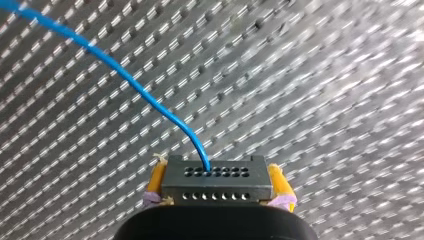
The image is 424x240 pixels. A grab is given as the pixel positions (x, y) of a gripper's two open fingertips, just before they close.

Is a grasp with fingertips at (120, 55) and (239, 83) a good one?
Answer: No

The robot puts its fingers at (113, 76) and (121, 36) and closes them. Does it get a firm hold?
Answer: Yes

